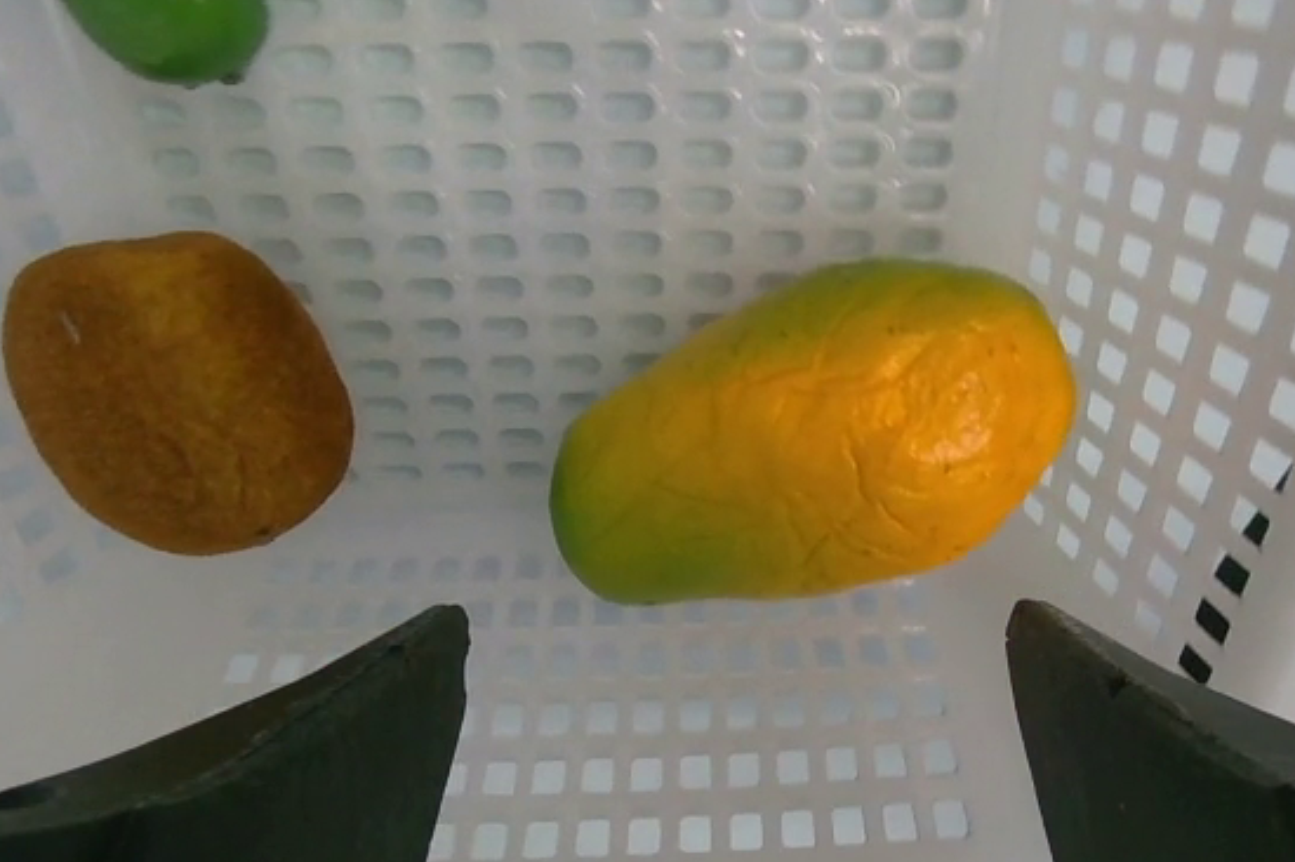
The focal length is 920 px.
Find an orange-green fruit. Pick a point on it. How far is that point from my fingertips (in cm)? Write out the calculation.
Where the fingertips would meet: at (738, 630), depth ~ 14.9 cm
Orange-green fruit: at (813, 432), depth ~ 16.1 cm
Ahead = object depth - fingertip depth = 16.1 - 14.9 = 1.2 cm
Right of the fingertips ~ 1.3 cm
Down from the fingertips ~ -3.3 cm
Total distance = sqrt(ahead**2 + right**2 + down**2) = sqrt(1.2**2 + 1.3**2 + (-3.3)**2) = 3.7 cm
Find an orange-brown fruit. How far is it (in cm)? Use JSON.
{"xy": [177, 392], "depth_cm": 17.1}
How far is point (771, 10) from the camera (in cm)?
18.7
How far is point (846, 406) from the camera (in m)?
0.159
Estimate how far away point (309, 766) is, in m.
0.095
